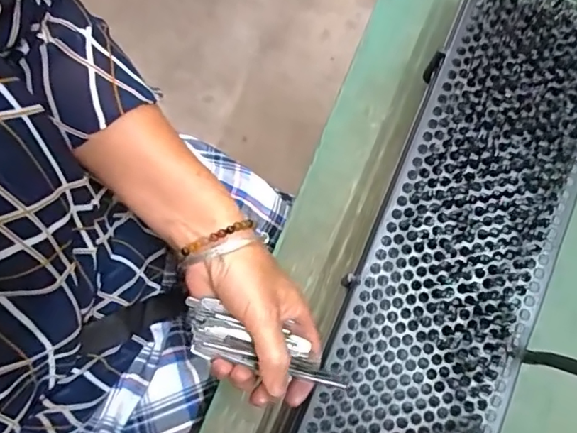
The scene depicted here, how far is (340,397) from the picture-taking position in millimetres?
388

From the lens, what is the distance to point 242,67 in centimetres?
119.7

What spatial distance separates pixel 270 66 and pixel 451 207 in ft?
2.81

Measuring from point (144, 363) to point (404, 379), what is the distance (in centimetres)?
23.7

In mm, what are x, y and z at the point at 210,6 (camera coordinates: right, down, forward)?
(-187, -507, 1247)

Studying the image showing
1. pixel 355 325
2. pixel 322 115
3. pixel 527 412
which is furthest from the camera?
pixel 322 115

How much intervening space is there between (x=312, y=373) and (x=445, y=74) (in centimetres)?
26.9

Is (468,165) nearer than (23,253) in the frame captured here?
No

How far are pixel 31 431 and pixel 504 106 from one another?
0.46m

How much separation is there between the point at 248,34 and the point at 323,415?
1.02 m

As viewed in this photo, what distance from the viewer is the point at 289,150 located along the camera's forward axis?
3.720 feet

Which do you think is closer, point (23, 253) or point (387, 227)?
point (23, 253)

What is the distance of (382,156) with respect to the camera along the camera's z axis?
1.615 feet

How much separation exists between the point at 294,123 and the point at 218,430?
0.79 m

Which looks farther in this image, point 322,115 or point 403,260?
point 322,115

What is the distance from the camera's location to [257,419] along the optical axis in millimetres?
447

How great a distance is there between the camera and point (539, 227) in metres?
0.40

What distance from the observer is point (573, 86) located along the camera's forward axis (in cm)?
42.5

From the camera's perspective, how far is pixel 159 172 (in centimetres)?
35.9

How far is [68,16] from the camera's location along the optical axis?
1.170 feet

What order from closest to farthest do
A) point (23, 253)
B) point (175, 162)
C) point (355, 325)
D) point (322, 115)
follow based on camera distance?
point (23, 253) < point (175, 162) < point (355, 325) < point (322, 115)

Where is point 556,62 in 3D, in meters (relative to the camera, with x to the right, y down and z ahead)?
(0.229, -0.132, 0.427)

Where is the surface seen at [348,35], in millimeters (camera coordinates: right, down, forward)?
(140, -419, 1178)
